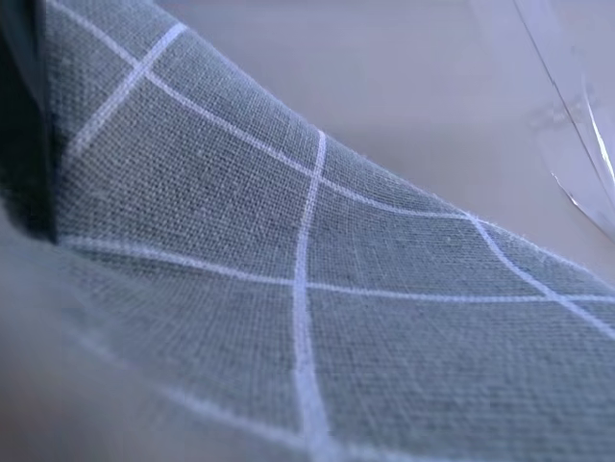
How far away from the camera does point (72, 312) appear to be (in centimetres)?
8.3

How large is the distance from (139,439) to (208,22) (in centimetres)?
12.6

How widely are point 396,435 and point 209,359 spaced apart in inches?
1.63

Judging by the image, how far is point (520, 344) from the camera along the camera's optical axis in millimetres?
79

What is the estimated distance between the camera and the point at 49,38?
0.099 m

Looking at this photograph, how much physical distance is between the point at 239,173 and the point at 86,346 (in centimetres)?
5.8

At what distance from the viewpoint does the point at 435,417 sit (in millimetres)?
78

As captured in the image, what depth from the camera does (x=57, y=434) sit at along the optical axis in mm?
66

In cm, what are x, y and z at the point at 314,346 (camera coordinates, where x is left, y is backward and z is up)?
(-0.3, -9.1, -2.8)

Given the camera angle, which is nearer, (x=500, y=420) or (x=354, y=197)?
(x=500, y=420)

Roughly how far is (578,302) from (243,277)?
0.082 meters

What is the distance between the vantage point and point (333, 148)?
119mm

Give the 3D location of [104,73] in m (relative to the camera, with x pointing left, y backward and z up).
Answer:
(0.054, -0.101, 0.043)

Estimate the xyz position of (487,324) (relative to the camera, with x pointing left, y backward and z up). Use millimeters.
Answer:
(-52, -106, -26)

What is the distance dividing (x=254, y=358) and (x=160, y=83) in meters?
0.080

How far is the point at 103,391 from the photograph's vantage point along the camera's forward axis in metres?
0.066

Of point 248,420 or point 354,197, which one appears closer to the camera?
point 248,420

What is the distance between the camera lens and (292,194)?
0.370 feet

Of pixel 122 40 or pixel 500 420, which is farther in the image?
pixel 122 40

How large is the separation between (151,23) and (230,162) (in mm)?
49

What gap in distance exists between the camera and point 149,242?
9.7 cm
